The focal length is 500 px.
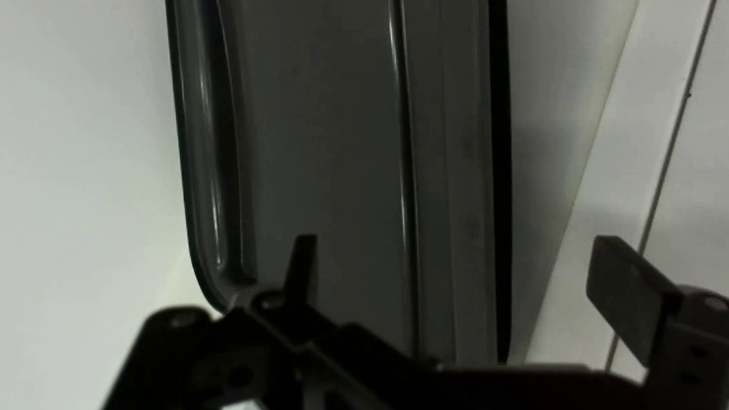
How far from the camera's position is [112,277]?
0.676 m

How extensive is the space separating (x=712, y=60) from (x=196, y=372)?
15.35 inches

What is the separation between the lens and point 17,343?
2.017 feet

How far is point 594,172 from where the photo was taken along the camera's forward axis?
0.369 m

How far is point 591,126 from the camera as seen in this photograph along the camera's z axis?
0.384 meters

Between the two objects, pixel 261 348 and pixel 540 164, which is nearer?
pixel 261 348

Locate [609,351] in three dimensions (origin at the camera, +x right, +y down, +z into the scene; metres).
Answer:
(0.155, 0.093, 0.321)

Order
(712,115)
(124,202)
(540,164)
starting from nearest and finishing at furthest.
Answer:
(712,115)
(540,164)
(124,202)

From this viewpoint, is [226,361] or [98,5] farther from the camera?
[98,5]

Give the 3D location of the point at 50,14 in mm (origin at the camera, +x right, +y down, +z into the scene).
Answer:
(-368, -225, 583)

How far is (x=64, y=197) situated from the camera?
628 millimetres

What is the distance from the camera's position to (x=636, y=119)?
0.365 metres

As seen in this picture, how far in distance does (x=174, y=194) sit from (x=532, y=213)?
511 mm

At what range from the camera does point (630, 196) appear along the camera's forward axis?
34.7 centimetres

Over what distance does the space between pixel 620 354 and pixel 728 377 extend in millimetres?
258

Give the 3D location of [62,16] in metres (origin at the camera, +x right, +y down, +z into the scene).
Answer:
(-0.359, -0.224, 0.589)

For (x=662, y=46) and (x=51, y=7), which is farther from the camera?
(x=51, y=7)

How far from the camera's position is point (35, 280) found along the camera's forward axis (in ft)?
2.029

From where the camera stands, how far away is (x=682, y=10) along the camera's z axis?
37.2cm

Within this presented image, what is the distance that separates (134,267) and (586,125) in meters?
0.596

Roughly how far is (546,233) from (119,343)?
59.7 centimetres

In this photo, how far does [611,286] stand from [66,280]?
0.675 meters

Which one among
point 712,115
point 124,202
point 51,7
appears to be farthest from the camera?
point 124,202
